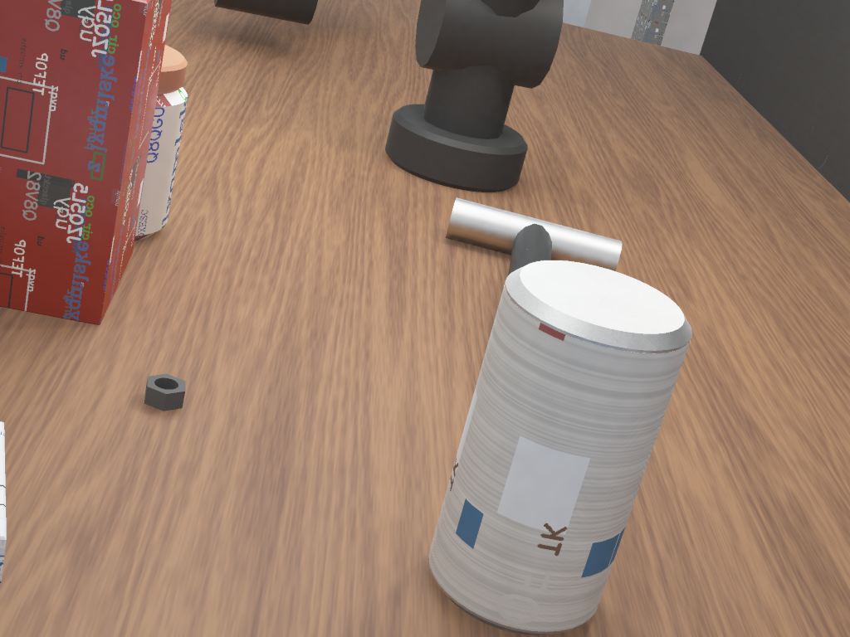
Query: How far back from the lens is the surface at <543, 633>? Answer in a sentence.
Result: Seen from the camera, the surface at <543, 633> lies at a depth of 17.9in.
Query: How far back from the lens is the can at <555, 444>? Answer in a sentence.
Result: Seen from the camera, the can at <555, 444> lies at a depth of 16.7in.
Query: How far back from the lens is the surface at <814, 449>? Answer in a sentence.
Result: Seen from the camera, the surface at <814, 449> lies at a depth of 26.1in.
Query: How far back from the lens is the nut at <164, 392>? Answer in a sentence.
Result: Seen from the camera, the nut at <164, 392> lies at a depth of 21.2in.
Query: How far back from the lens is the surface at <114, 88>? Answer in a sentence.
Result: Seen from the camera, the surface at <114, 88> lies at a depth of 21.8in.
Query: How far back from the lens is the surface at <719, 610>? Answer in a sentence.
Result: Seen from the camera, the surface at <719, 610> lies at a depth of 19.8in.
Query: Which of the surface at <645, 327> and the surface at <73, 263> is at the front, depth-wise? Answer in a sentence.
Result: Of the surface at <645, 327> and the surface at <73, 263>, the lower depth value goes to the surface at <645, 327>.
Query: i need the depth for the surface at <411, 2>
Tell me briefly.
Result: The camera depth at the surface at <411, 2> is 63.6in.
